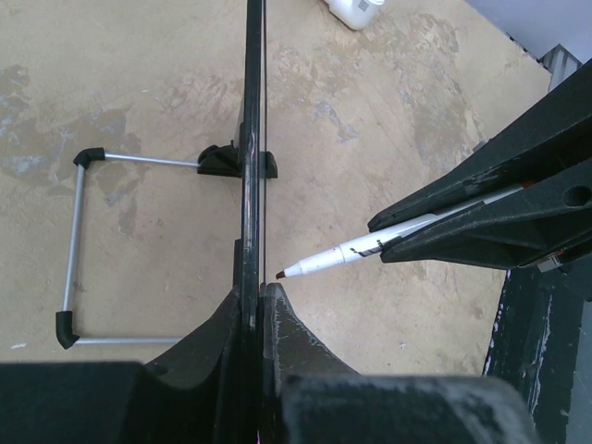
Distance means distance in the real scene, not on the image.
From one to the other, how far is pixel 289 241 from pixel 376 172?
0.449 feet

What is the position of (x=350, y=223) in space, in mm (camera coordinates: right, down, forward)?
(54, 1, 405)

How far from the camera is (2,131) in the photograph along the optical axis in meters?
0.303

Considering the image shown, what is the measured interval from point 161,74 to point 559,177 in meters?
0.338

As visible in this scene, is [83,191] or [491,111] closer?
[83,191]

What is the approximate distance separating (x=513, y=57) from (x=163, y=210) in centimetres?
58.0

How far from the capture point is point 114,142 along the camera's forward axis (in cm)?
33.5

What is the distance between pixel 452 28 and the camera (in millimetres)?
578

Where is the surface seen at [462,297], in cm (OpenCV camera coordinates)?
(17.8, 8.1, 43.1)

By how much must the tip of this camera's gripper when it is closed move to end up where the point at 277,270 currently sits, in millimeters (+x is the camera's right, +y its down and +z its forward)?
(-3, 18, 210)

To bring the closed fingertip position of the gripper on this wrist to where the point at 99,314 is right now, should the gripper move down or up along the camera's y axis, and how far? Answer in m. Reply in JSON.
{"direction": "down", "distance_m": 0.044}

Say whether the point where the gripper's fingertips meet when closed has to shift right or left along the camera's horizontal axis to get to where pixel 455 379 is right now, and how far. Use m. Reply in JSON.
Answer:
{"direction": "right", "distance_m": 0.027}

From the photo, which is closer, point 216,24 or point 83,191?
point 83,191

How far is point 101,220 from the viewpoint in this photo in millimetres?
312

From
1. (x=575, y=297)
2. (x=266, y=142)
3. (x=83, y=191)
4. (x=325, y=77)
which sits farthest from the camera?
(x=575, y=297)

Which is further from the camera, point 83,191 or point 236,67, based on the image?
point 236,67

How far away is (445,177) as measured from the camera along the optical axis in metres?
0.187

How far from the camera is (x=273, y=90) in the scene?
419mm

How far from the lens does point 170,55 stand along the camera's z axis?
1.259 feet

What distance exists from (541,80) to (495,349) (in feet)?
1.453

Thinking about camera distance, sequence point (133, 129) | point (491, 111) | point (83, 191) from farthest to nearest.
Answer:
point (491, 111)
point (133, 129)
point (83, 191)

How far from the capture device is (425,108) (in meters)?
0.502

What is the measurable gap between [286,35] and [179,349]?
0.437m

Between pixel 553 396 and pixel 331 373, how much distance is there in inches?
18.60

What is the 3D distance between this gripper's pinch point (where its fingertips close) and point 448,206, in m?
0.101

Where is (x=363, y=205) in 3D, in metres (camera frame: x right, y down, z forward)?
(0.069, -0.017, 0.418)

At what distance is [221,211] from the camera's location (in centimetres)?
35.4
